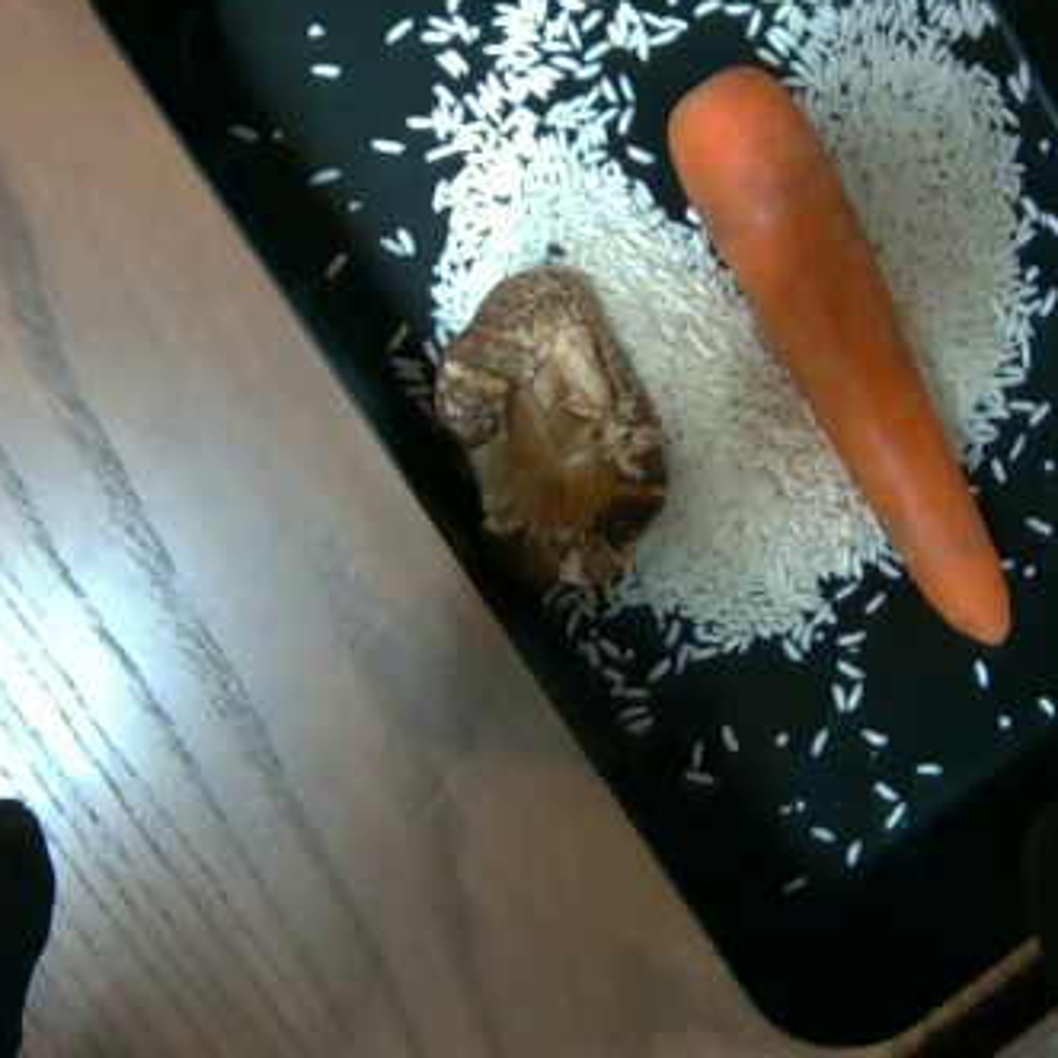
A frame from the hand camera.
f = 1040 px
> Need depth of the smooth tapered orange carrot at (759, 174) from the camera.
Looks like 20.9 cm.
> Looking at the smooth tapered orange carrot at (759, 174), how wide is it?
It's about 2.5 cm across.
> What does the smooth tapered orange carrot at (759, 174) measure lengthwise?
close to 13.4 cm
